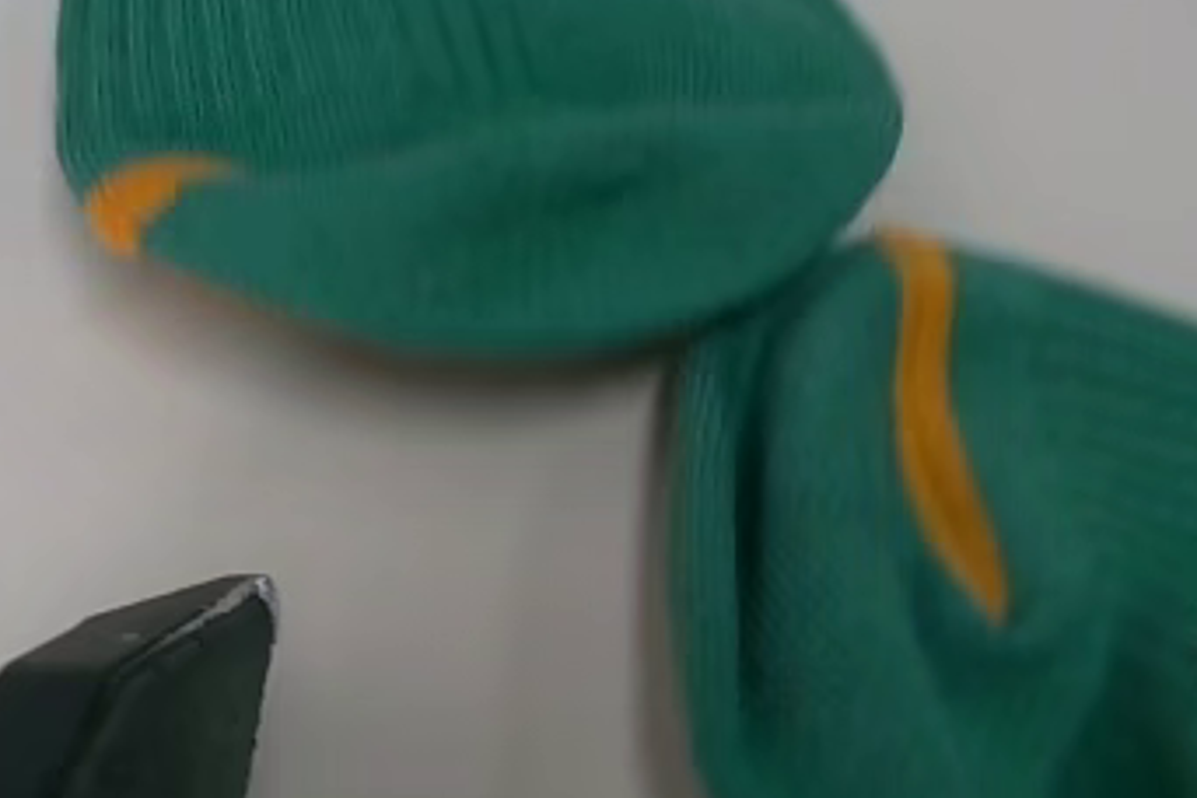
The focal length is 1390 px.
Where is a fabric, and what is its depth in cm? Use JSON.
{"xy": [449, 50], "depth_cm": 12.1}
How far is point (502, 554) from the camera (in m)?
0.11
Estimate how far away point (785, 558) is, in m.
0.10
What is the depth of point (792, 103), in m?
0.13
